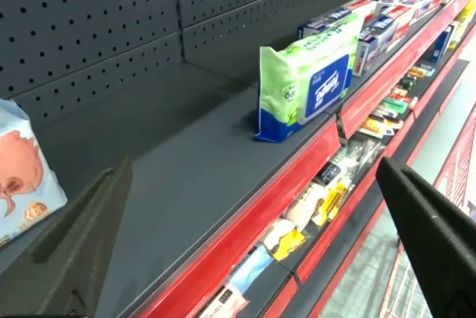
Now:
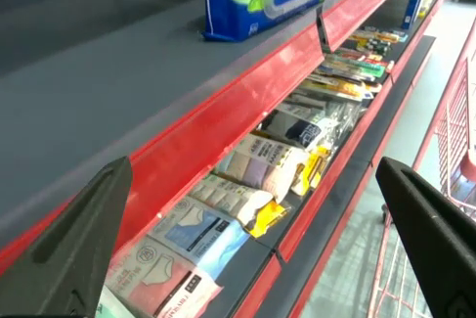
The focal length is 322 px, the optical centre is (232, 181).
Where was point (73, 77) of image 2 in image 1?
[171, 170]
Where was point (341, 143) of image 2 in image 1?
[359, 179]
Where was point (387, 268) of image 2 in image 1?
[396, 290]
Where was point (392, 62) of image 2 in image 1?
[416, 98]
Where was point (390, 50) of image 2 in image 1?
[415, 85]
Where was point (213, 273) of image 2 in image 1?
[242, 289]
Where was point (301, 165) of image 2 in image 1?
[321, 200]
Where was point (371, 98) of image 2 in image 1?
[392, 134]
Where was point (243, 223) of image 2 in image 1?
[269, 248]
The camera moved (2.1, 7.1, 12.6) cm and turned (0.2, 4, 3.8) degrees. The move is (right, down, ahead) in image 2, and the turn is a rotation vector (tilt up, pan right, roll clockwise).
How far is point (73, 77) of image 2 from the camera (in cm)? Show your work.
Match in image 1: (171, 170)
Lens distortion: small
Corrected for the turn = (171, 170) rotated by (-0.2, -4, -3.8) degrees = (147, 176)
Shift in y = 176 - 77 = 99 px
Pixels from centre = 176 - 181 = -5 px
Depth = (focal length * move down - pixels from centre * move ahead) / shift = (322 * 7.1 - (-5) * 12.6) / 99 = (2286.2 - (-63)) / 99 = 2349.2 / 99 = 23.7 cm
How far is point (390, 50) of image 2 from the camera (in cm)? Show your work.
Match in image 1: (415, 85)
Lens distortion: small
Corrected for the turn = (415, 85) rotated by (-0.2, -4, -3.8) degrees = (380, 79)
Shift in y = 79 - 50 = 29 px
Pixels from centre = 79 - 181 = -102 px
Depth = (focal length * move down - pixels from centre * move ahead) / shift = (322 * 7.1 - (-102) * 12.6) / 29 = (2286.2 - (-1285.2)) / 29 = 3571.4 / 29 = 123.2 cm
